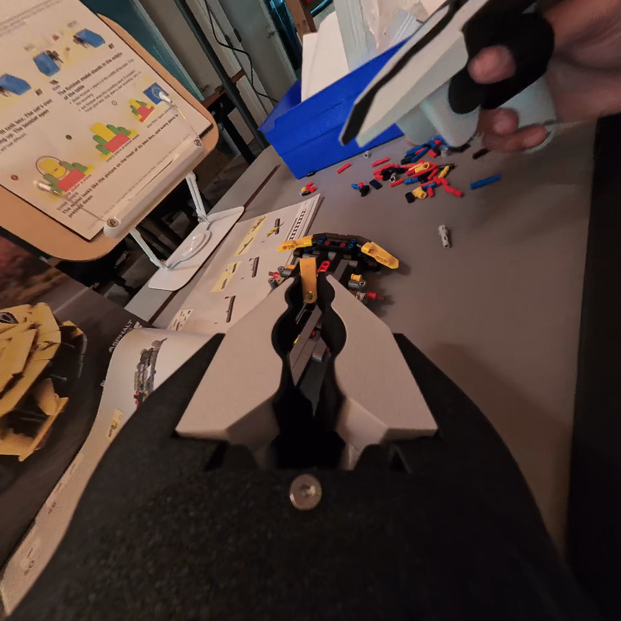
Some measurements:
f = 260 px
If you measured straight from the spot at (68, 155) to the spot at (192, 68) with a ruler, what would you get? Say it as you would aloud. Four hundred seventy-one centimetres.
From the camera's point of view, is the spot at (128, 10) or the spot at (169, 219) farther away? The spot at (128, 10).
How far apart, point to point, are the spot at (151, 214) and the spot at (169, 219)? Say it as you would aloud. Sixty-three centimetres.
how far is it the spot at (403, 77) to the spot at (128, 10)
Say it as you would aloud. Five hundred twelve centimetres.
Work out whether the spot at (151, 214) or the spot at (68, 155) is the more distant one. The spot at (151, 214).
If I'm looking through this camera, how far away is the spot at (488, 134)? Say it as you would aloud. Twenty centimetres.
Could you check if the spot at (403, 77) is closer to the camera than 20 centimetres? Return a boolean. True
